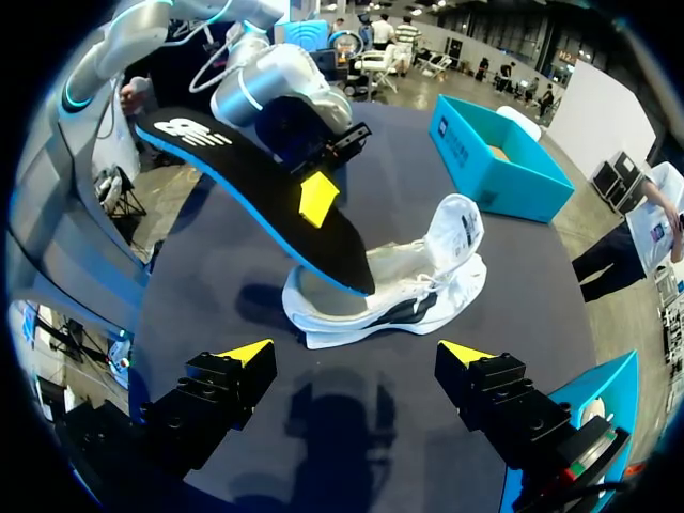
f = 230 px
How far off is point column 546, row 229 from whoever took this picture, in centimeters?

roughly 44.1 cm

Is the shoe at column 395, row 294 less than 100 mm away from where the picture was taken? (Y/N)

N

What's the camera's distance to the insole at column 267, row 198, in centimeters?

roughly 12.7 cm

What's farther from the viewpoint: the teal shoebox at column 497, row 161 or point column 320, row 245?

the teal shoebox at column 497, row 161

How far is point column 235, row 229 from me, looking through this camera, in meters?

roughly 0.371 m

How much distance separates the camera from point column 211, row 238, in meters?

roughly 0.357 m

